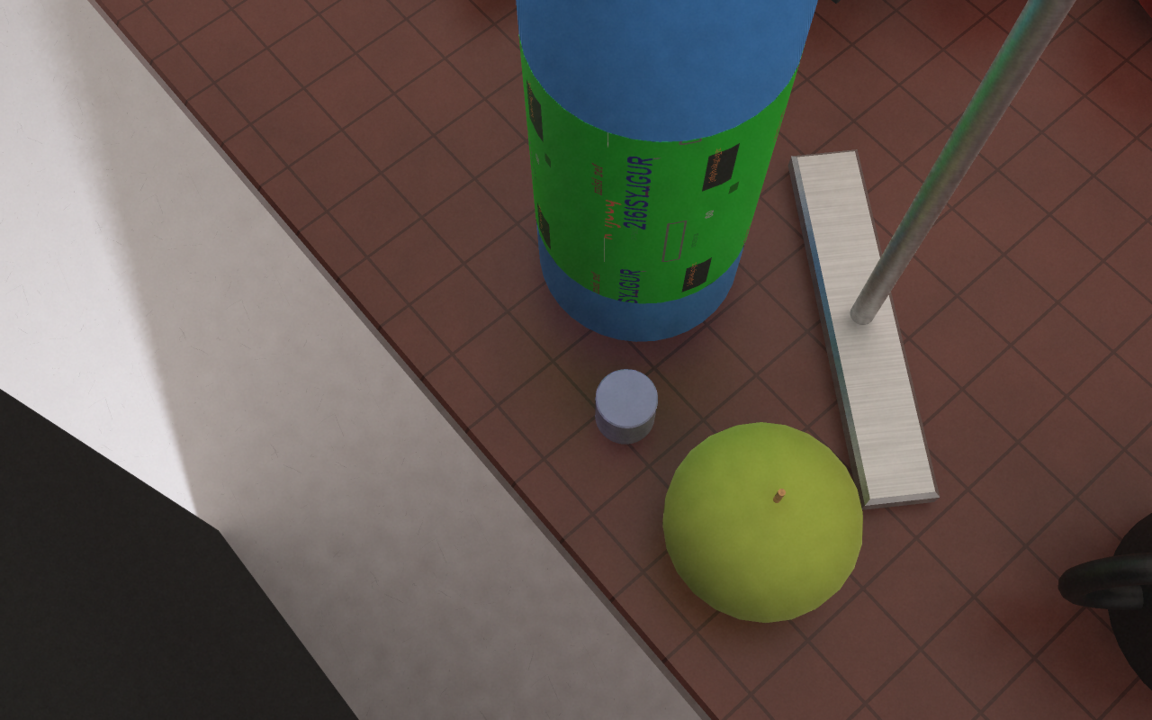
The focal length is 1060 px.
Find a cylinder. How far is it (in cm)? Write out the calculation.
Location: (625, 406)
Edge pixels: (623, 443), (628, 369)
Span in pixels = √((628 − 623)² + (443 − 369)²) = 74 px
Actual span ≈ 3.0 cm
Distance from the camera = focal length × actual span / span in pixels = 1060 × 3.0 / 74 = 43.0 cm
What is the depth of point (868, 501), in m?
0.42
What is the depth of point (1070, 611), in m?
0.41
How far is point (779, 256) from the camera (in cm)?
46.8
